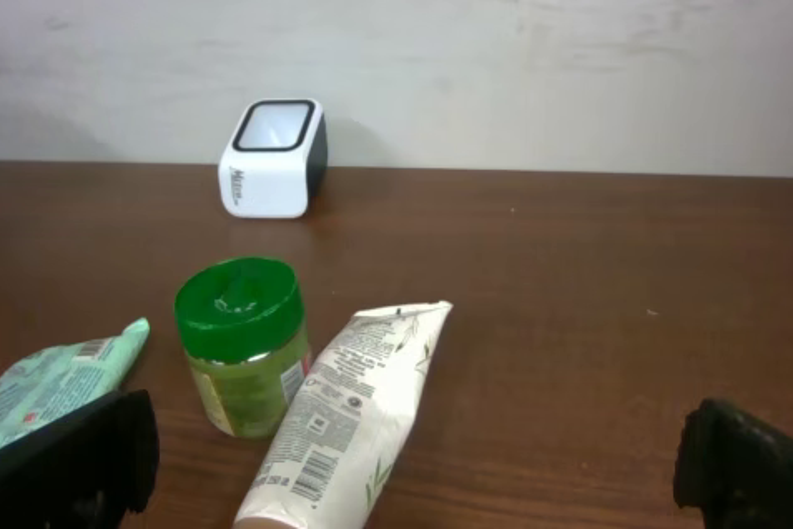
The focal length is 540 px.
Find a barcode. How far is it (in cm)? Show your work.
Position in the image: (320, 468)
Edges: (304, 496), (324, 456)
Apparent span = sqrt((324 - 304)^2 + (496 - 456)^2) = 45 px
Real span ≈ 2.0 cm
Depth = focal length * real span / apparent span = 540 * 2.0 / 45 = 24.0 cm
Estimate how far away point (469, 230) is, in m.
0.507
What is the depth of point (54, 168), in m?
0.703
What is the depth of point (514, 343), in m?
0.368
